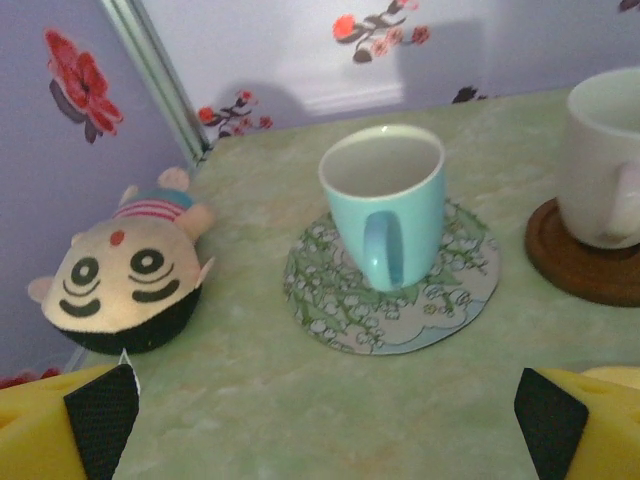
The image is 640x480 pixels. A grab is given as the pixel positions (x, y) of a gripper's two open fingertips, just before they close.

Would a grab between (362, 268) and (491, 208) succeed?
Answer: No

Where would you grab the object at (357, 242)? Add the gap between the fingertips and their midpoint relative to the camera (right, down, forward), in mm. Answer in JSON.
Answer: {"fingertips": [[327, 225], [453, 186]], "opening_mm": 90, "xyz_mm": [48, -23, 268]}

